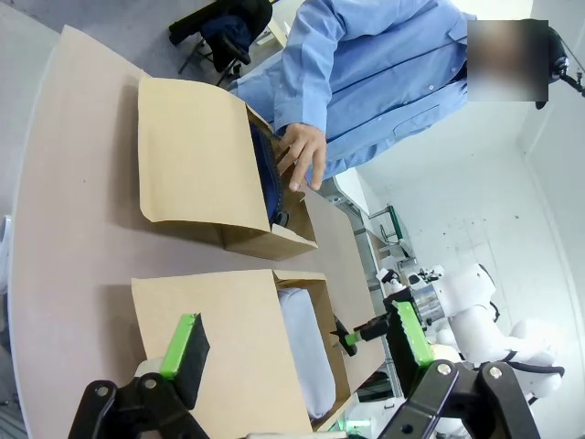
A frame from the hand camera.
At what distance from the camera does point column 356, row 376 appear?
79.7 centimeters

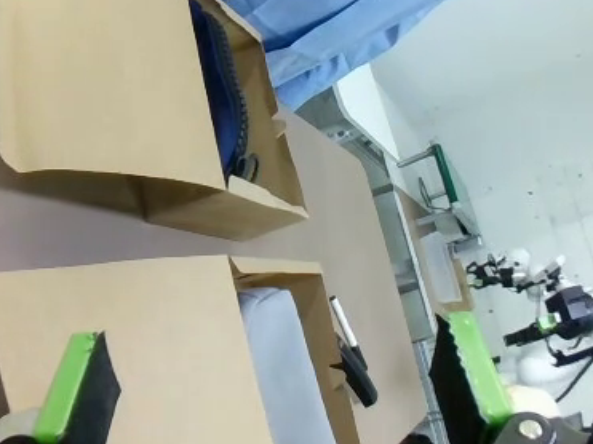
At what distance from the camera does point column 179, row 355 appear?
36.3 centimeters

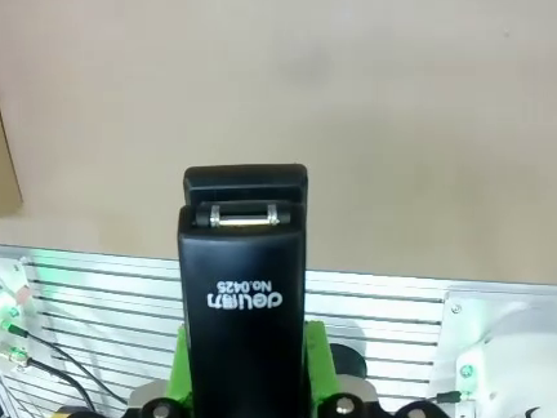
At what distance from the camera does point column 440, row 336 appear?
49.2 centimeters

